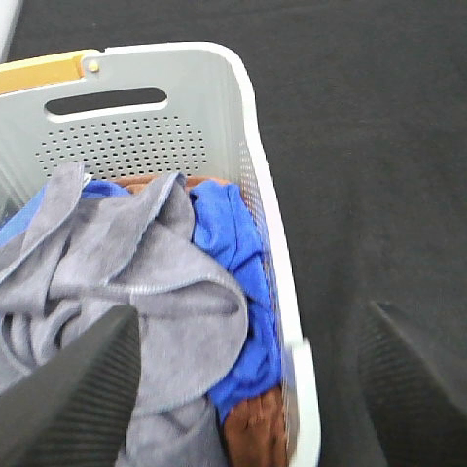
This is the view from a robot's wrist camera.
Moving the brown cloth at <255, 437> horizontally to reach the perforated grey plastic basket at <0, 150>: right or left?
Answer:
left
Is the straight-line distance from the robot's fingertips to the bright blue cloth at <225, 231> more than 0.38 meters?
Answer:
nope
Down or up — which way should the gripper shift in the frame to approach the brown cloth at <255, 437>?
Answer:
down
Relative to the photo, should the perforated grey plastic basket at <0, 150> be pushed down or up so it arrives at the brown cloth at <255, 437>?
Answer:
down
